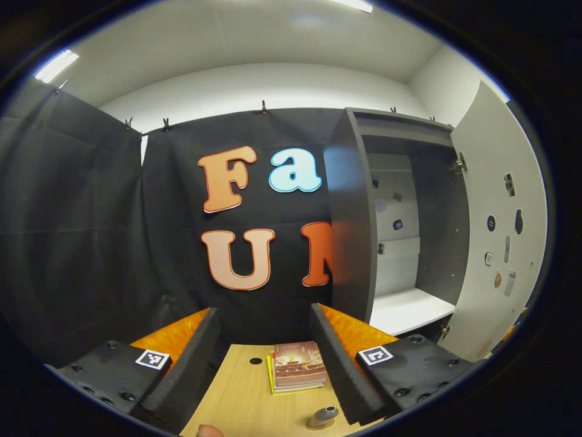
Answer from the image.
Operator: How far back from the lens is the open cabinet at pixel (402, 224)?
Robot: Maybe 68.5 cm.
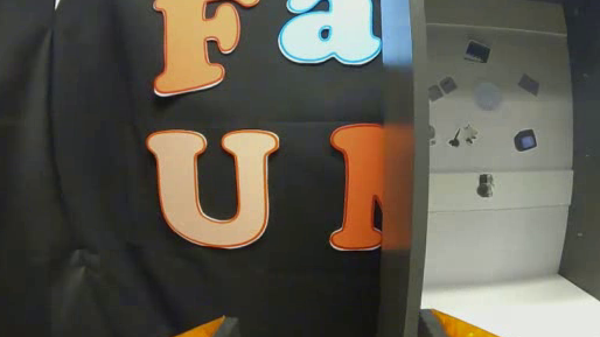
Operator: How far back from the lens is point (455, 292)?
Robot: Maybe 58.7 cm.
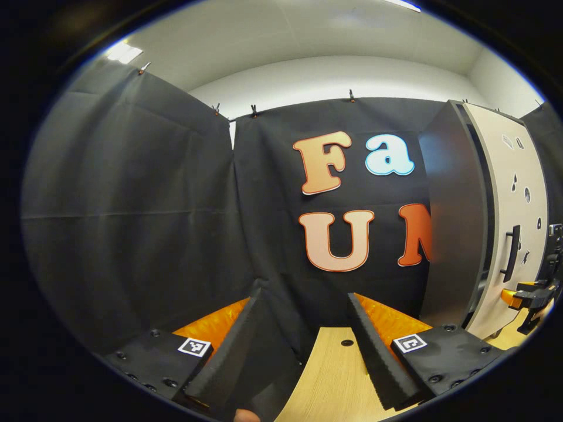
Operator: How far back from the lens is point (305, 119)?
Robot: Maybe 88.1 cm.
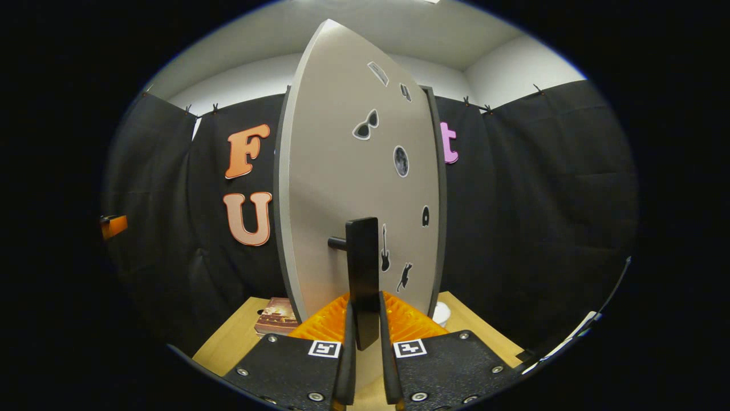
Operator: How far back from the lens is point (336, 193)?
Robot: Maybe 14.0 cm.
